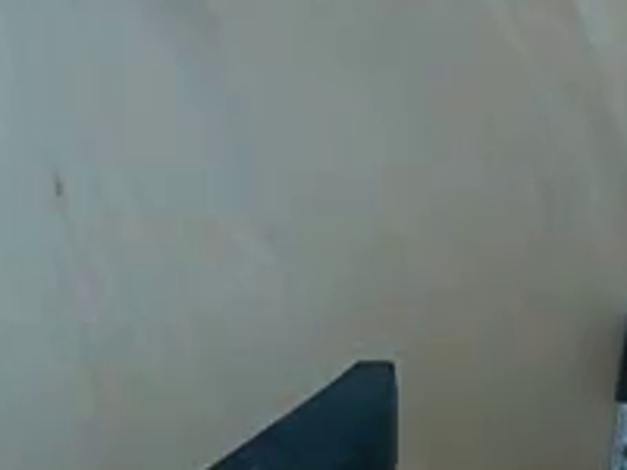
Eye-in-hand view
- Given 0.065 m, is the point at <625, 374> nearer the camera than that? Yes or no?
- no
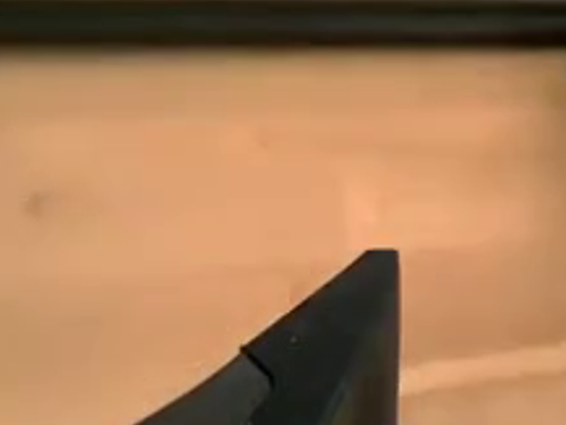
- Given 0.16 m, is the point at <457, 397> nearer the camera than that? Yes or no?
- no
